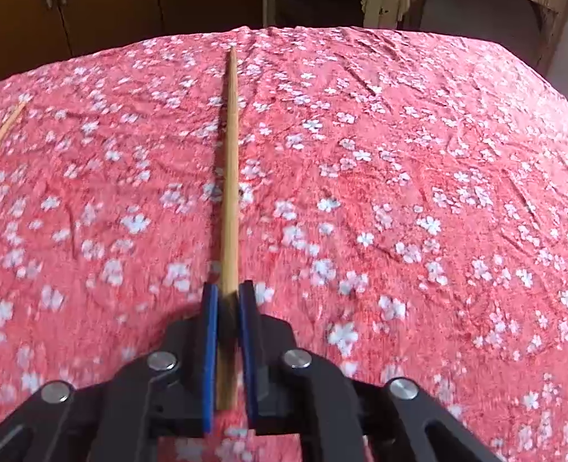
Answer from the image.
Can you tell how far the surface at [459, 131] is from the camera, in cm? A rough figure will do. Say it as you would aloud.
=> Twenty-two centimetres.
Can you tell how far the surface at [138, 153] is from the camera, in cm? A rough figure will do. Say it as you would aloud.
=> Seventeen centimetres.
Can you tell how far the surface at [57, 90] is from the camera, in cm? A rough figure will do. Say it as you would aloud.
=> Twenty-one centimetres.
